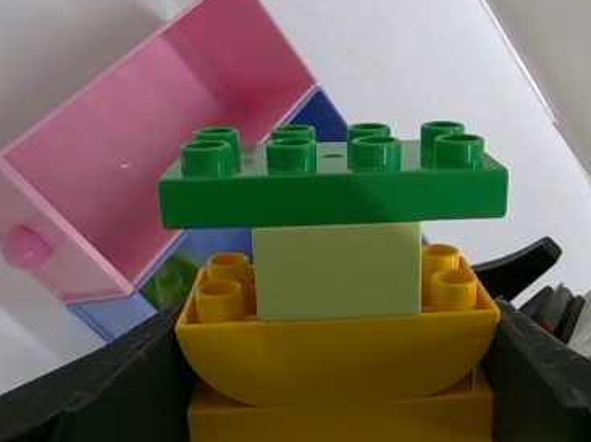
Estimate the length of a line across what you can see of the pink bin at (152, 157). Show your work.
True size ≈ 18.1 cm
Edges: (12, 263), (293, 48)
Apparent size = sqrt((293 - 12)^2 + (263 - 48)^2) = 354 px
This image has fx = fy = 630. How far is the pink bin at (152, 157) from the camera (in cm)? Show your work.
Depth = focal length * true size / apparent size = 630 * 18.1 / 354 = 32.2 cm
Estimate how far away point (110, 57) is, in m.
0.35
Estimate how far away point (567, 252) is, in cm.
70.3
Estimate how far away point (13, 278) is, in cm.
29.9
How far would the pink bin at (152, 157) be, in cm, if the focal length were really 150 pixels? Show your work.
Depth = focal length * true size / apparent size = 150 * 18.1 / 354 = 7.7 cm
